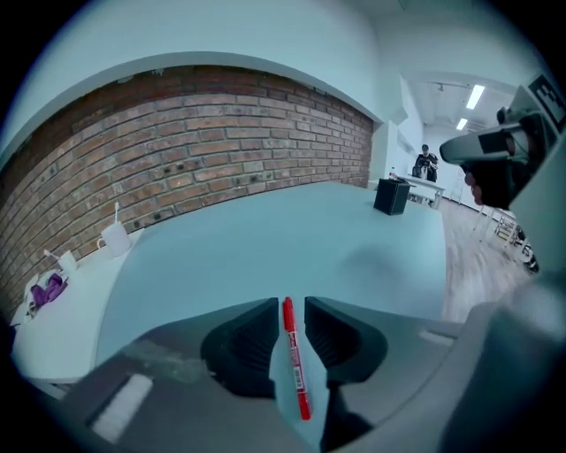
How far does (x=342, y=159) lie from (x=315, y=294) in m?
1.176

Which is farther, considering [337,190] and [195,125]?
[337,190]

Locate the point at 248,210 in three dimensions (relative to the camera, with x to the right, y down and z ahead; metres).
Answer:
(-0.142, -0.075, 0.491)

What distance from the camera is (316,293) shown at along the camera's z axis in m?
0.180

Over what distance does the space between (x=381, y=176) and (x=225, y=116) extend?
1643 mm

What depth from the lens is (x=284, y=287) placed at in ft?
0.628

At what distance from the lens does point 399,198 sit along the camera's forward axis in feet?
1.197

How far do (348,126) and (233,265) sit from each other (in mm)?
1324

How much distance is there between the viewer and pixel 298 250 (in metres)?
0.268

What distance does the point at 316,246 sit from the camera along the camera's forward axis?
0.279m

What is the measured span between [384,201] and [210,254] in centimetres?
55.3

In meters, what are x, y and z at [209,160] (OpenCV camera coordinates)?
(-0.338, -0.307, 0.505)

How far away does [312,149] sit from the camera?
80.4cm

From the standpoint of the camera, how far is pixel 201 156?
1.568 ft

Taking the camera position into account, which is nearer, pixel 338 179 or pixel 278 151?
pixel 278 151

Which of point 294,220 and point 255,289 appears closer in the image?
point 255,289

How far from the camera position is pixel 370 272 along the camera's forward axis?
0.202m
